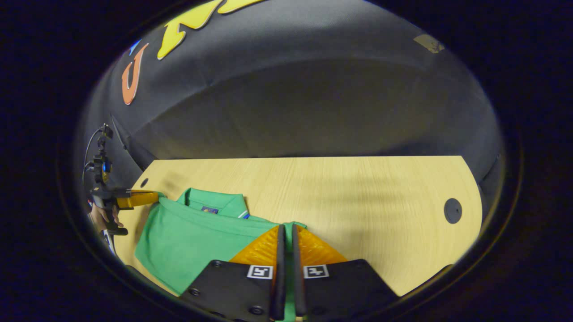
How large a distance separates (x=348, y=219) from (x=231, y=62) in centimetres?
28.9

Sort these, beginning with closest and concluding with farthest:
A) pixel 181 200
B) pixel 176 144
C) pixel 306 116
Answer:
pixel 306 116 < pixel 181 200 < pixel 176 144

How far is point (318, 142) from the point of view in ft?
0.78

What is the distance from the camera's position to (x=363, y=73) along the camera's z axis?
0.12 metres

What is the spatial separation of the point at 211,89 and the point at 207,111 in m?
0.05

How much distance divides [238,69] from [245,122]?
0.343 feet

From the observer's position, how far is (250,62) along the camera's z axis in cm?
14.1

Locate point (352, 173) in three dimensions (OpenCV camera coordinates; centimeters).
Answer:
(10.6, 1.7, 21.8)

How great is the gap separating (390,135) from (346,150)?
86 millimetres

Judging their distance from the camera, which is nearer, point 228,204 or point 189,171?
point 228,204

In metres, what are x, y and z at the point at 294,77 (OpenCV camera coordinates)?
(0.010, -0.127, 0.152)

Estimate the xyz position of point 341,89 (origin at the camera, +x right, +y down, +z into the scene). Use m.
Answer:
(0.070, -0.110, 0.153)

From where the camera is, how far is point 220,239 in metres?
0.16

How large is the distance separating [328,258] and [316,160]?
20.1 centimetres

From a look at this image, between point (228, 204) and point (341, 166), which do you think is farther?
point (341, 166)

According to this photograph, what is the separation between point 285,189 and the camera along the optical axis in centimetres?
22.4

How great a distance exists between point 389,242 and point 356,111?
20.4 cm

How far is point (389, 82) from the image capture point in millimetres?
121

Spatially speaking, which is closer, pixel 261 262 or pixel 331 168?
pixel 261 262

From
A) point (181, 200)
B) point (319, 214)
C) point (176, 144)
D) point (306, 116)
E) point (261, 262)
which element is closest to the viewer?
point (261, 262)

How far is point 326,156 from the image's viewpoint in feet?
0.86

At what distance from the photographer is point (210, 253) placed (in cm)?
14.1

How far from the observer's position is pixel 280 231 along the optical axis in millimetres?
122
